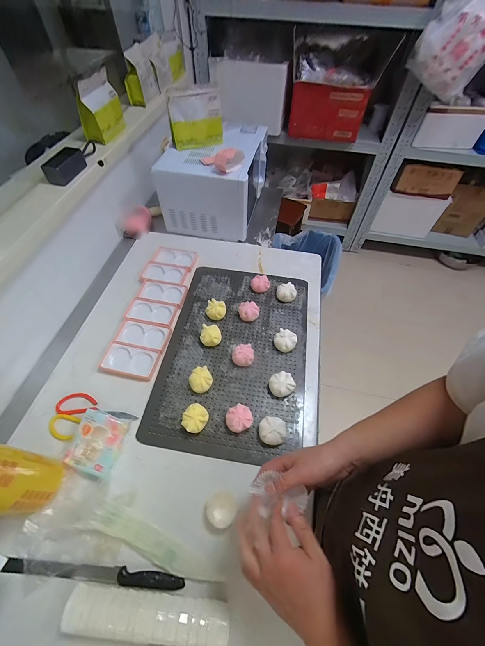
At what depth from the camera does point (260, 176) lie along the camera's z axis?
1141 millimetres

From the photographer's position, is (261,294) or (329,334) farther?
(329,334)

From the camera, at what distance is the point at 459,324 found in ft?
6.82

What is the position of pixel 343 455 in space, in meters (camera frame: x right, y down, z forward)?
(0.152, 0.200, 0.400)

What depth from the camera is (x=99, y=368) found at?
74.4cm

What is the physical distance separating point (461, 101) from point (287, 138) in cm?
88.9

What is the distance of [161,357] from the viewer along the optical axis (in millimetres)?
753

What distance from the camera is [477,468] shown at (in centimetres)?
25.1

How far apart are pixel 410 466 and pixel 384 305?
2166 mm

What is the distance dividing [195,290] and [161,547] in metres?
0.67

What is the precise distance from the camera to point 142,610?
452 mm

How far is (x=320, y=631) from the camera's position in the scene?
29.1cm

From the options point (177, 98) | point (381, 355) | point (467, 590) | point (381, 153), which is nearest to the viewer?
point (467, 590)

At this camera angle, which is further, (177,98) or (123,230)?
(123,230)

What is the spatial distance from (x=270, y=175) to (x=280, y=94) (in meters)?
0.56

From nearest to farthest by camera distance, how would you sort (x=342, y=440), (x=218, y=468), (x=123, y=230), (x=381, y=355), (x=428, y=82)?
(x=342, y=440) → (x=218, y=468) → (x=123, y=230) → (x=428, y=82) → (x=381, y=355)

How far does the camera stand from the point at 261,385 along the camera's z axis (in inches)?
28.35

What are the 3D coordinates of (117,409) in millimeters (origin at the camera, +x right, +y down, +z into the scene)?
(-323, 222, 683)

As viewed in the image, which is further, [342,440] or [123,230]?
[123,230]

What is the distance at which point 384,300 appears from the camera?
222.1 cm

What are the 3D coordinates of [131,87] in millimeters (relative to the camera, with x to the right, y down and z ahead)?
(-433, -922, 1038)

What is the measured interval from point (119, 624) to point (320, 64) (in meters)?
2.14

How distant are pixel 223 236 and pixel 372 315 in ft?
5.48
